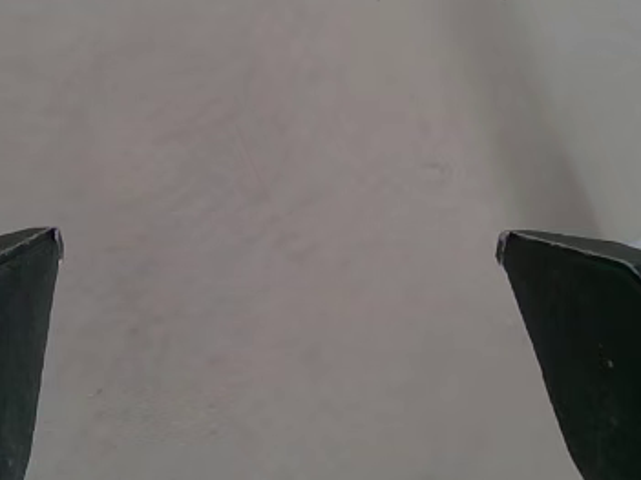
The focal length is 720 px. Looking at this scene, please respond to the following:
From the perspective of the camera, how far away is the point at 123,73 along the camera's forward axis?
178mm

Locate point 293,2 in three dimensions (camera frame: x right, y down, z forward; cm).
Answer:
(-0.8, -6.7, 20.2)

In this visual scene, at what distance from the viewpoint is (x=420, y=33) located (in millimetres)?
214

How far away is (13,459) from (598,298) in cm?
6.6

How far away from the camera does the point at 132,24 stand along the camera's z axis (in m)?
0.183

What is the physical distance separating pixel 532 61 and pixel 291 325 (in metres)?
0.115

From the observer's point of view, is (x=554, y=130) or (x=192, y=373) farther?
(x=554, y=130)

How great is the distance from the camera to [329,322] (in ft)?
0.590

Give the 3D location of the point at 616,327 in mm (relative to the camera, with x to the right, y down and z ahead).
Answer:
(31, 9, 81)

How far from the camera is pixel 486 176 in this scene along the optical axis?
209 mm

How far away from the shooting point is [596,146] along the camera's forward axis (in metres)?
0.225

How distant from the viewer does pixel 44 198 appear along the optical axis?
6.43 inches

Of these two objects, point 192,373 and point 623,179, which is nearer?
point 192,373

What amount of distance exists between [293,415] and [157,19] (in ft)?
0.349

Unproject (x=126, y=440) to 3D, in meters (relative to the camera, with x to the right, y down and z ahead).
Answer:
(-0.042, 0.044, 0.157)

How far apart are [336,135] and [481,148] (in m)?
0.043

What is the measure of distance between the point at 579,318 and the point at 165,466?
10.3 centimetres

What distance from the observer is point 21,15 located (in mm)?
172

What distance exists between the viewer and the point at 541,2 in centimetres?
23.4

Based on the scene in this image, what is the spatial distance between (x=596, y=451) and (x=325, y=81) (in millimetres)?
134
